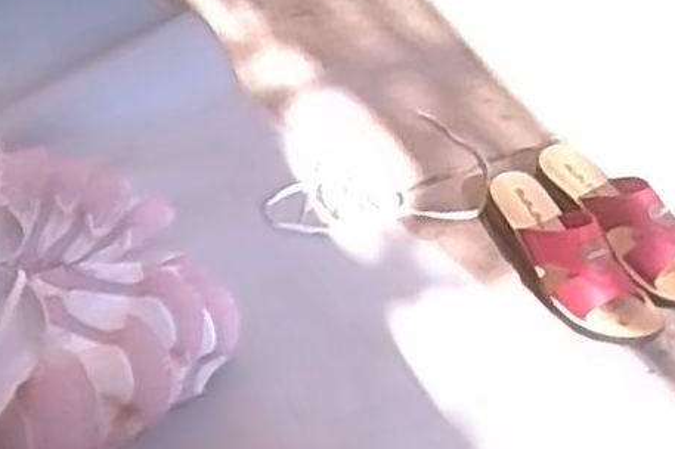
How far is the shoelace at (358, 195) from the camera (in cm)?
107.8
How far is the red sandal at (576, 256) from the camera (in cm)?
99.0
